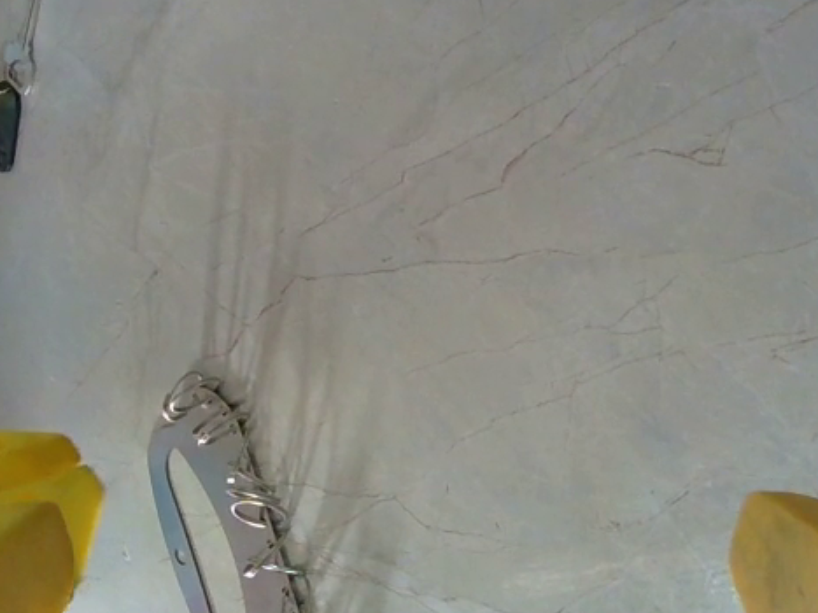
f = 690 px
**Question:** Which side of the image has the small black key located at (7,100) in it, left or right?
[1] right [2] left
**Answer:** [2]

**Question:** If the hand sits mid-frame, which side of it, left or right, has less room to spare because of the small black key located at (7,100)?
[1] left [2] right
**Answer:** [1]

